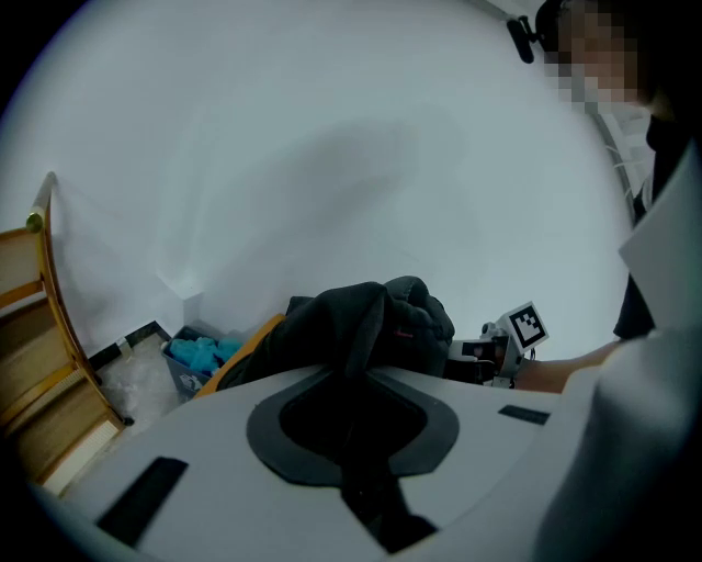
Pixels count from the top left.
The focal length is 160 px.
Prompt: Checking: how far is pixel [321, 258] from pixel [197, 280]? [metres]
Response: about 0.57 m

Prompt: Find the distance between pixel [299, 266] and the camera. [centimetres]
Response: about 54 cm

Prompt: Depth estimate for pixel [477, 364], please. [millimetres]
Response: about 204 mm

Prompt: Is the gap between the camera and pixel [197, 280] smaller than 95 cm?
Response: yes

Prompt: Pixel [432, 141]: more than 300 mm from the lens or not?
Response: yes

